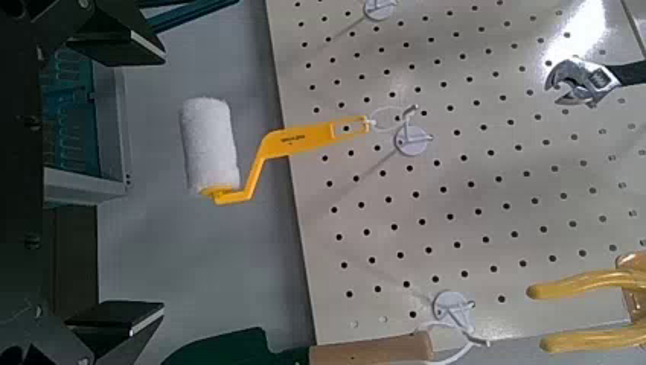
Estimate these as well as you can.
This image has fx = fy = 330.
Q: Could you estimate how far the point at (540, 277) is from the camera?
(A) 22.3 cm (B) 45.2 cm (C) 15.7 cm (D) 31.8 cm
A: (D)
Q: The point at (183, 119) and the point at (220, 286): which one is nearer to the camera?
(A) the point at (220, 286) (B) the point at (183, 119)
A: (B)
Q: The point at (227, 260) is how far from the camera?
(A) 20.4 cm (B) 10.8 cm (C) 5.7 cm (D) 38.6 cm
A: (D)
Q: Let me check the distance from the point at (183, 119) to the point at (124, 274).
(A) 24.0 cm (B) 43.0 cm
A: (A)
